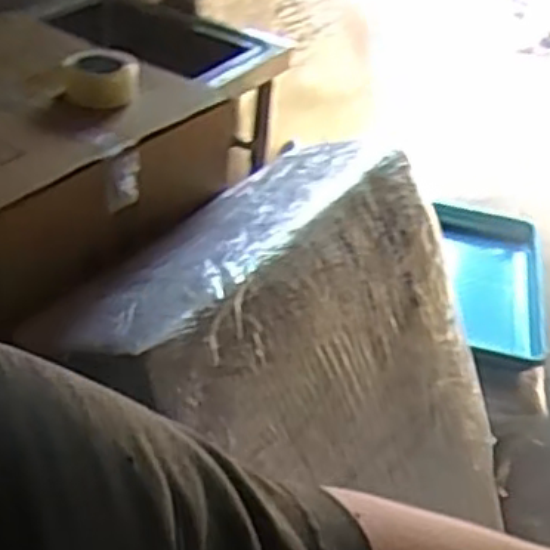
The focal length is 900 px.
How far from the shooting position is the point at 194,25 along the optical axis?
210.3cm

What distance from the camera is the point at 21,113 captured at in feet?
4.293

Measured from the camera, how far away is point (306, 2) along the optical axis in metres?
2.516

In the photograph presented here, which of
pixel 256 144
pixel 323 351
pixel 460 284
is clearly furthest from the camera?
pixel 256 144

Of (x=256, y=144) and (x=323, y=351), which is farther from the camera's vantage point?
(x=256, y=144)

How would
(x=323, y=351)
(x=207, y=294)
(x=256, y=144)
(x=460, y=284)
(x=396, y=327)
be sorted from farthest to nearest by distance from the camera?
(x=256, y=144) → (x=460, y=284) → (x=396, y=327) → (x=323, y=351) → (x=207, y=294)

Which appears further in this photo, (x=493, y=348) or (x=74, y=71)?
(x=493, y=348)

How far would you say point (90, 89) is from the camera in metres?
1.387

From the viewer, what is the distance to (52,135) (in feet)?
4.212

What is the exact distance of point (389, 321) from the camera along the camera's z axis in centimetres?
140.6

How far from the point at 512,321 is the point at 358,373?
0.815 meters

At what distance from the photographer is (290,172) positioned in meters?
1.497

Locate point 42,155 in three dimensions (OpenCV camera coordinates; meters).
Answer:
(-0.325, -0.166, 1.250)

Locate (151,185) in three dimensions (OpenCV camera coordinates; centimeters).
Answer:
(-18.8, -13.6, 137.1)

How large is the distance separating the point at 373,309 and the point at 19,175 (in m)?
0.557

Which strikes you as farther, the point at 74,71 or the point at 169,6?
the point at 169,6

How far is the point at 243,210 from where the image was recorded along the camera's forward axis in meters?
1.374

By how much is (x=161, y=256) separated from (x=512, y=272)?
1.150 meters

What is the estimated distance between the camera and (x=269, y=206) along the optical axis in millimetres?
1387

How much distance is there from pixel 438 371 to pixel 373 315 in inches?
7.13

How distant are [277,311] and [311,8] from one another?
1.577m

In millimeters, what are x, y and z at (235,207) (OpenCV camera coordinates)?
(-61, -104, 1401)

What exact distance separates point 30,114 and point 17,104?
0.024m
